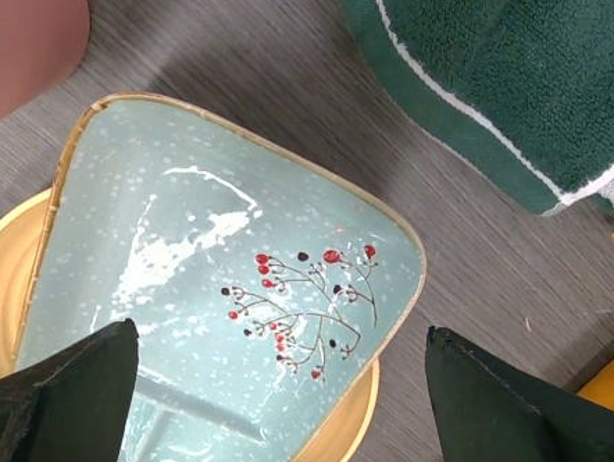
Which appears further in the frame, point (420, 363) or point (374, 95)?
point (420, 363)

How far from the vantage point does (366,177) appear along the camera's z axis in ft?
0.80

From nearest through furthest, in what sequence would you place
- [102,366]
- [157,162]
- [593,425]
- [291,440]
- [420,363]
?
[593,425] → [102,366] → [157,162] → [291,440] → [420,363]

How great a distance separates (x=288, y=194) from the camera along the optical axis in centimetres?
19.6

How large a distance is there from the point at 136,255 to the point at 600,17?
193 millimetres

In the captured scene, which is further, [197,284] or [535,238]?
[535,238]

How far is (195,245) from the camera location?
8.48 inches

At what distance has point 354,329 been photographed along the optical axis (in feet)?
0.71

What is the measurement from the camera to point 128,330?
136 millimetres

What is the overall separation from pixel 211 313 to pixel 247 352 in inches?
0.99

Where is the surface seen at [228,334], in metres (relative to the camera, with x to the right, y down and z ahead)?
(-0.035, 0.046, 0.237)

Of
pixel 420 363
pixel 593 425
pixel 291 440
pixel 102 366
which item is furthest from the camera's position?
pixel 420 363

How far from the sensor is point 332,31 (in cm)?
22.2

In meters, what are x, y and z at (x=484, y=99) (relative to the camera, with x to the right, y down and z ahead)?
(0.068, -0.050, 0.215)

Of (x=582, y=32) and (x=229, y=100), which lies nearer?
(x=582, y=32)

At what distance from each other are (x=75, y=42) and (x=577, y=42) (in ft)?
0.60

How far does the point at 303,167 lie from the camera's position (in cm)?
17.7

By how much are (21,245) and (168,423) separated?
109mm

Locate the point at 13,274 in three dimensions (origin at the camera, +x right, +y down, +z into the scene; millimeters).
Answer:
(-135, 20, 243)

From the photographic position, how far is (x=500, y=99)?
21.5 cm

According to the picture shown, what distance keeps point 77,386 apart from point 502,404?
0.262 ft

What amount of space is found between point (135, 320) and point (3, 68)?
127 millimetres

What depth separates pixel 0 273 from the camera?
0.24 meters
